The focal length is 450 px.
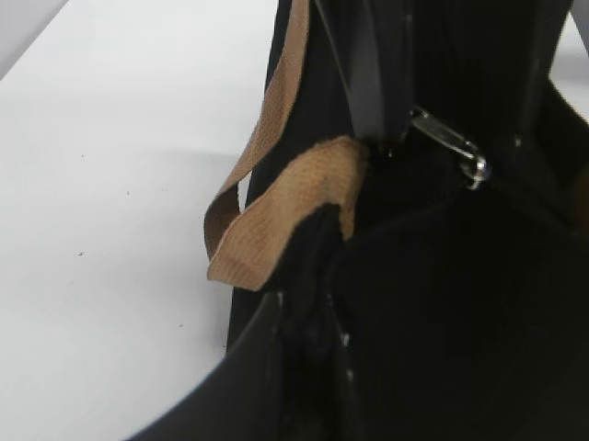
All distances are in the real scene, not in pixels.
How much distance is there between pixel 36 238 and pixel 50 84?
0.597 feet

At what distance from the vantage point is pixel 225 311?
252 millimetres

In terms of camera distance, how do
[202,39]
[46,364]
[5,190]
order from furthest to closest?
[202,39] → [5,190] → [46,364]

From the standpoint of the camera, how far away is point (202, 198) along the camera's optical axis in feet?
1.01

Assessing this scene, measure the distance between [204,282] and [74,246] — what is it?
0.298 ft

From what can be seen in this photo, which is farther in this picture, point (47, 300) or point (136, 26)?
point (136, 26)

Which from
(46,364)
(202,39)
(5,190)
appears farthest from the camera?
(202,39)

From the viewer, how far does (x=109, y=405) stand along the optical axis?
22.0cm

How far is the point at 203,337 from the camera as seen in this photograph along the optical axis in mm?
241

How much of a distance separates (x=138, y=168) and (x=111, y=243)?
0.225ft

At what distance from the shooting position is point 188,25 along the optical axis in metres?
0.46

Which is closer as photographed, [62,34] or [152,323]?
[152,323]

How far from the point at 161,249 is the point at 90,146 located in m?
0.12

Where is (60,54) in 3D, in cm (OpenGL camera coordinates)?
(-22.5, 14.5, -43.9)

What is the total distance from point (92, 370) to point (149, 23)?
1.186 feet

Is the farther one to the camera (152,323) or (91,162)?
(91,162)

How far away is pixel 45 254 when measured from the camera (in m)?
0.28

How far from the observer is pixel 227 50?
1.392 feet

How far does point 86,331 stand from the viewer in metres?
0.25

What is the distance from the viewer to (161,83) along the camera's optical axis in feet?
1.31

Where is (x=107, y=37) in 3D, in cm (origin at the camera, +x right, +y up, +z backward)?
(-18.6, 16.8, -45.5)

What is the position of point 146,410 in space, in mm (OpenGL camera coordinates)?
(-70, -97, -217)

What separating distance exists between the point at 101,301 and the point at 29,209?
102 mm
